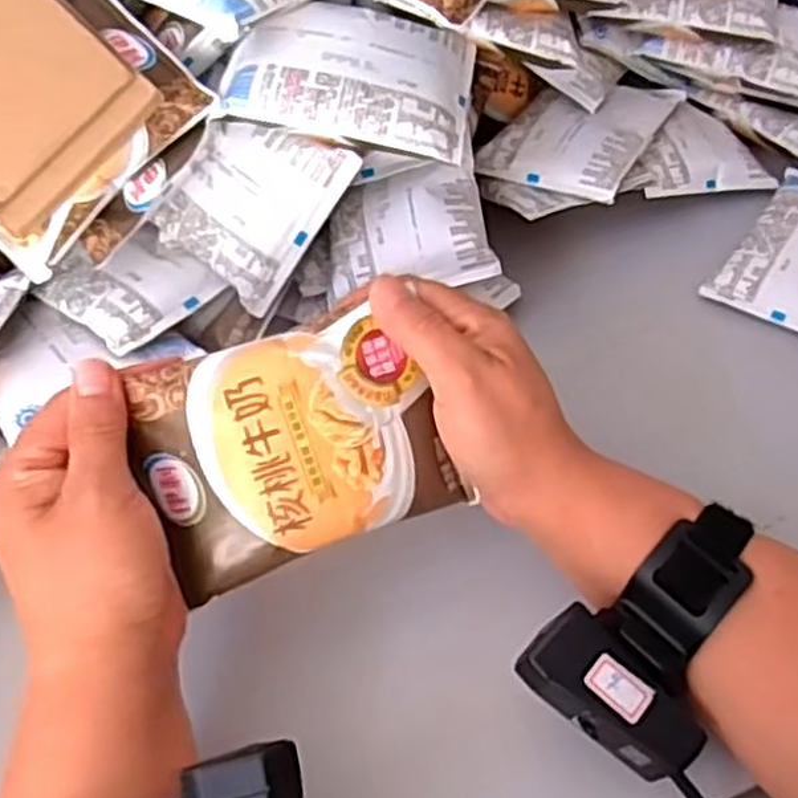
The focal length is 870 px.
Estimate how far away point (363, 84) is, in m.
0.455
